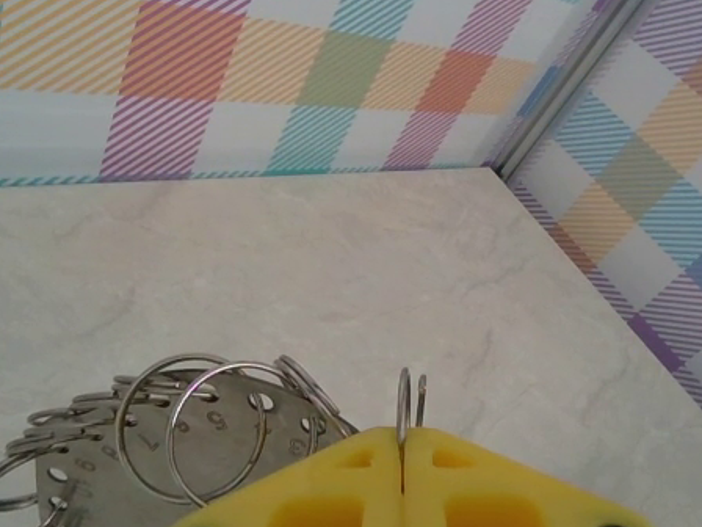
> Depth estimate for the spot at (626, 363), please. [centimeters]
70.6 centimeters
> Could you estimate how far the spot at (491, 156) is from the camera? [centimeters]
92.7 centimeters
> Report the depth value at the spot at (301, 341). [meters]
0.525 meters
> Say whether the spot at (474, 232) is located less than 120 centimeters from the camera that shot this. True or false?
true
